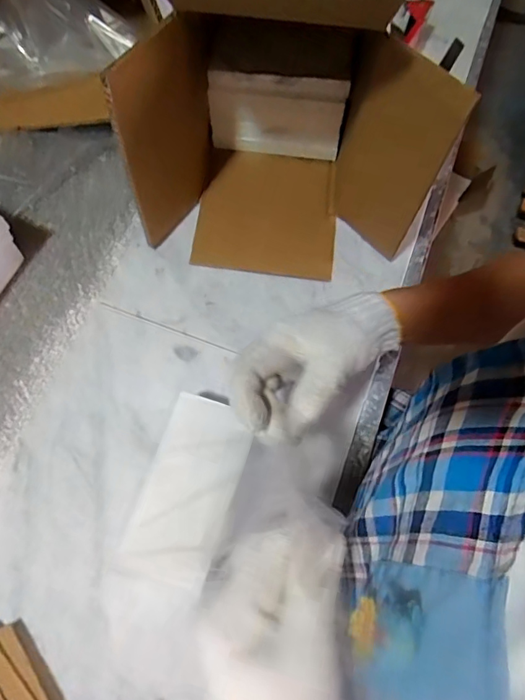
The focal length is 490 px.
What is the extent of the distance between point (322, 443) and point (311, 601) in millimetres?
243

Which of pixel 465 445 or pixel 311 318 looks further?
pixel 311 318

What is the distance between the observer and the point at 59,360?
0.519 m

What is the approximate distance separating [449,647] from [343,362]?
0.619 ft

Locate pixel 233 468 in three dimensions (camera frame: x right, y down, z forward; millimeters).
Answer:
(-25, 99, 411)

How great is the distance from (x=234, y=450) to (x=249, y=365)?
0.116 m

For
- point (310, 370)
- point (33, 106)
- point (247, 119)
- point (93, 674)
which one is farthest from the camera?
point (33, 106)

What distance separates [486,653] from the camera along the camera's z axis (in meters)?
0.167

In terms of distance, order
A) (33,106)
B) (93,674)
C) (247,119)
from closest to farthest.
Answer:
(93,674) → (247,119) → (33,106)

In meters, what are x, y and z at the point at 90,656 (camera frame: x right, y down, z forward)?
(-0.146, 0.260, 0.415)

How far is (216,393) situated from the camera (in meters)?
0.502

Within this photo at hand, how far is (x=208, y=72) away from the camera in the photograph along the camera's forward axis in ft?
1.728

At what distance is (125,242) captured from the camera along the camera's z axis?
22.60 inches

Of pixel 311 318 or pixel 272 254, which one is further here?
pixel 272 254

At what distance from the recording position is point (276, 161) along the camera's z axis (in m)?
0.604

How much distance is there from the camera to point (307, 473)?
461mm

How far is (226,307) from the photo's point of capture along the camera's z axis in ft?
1.748

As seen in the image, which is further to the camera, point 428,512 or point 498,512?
point 428,512

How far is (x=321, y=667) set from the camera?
0.221 metres

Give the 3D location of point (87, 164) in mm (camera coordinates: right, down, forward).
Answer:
(-218, -231, 612)

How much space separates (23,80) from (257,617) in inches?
27.22

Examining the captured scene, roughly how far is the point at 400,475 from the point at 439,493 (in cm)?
3.8

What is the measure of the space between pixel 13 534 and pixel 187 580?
0.581 ft
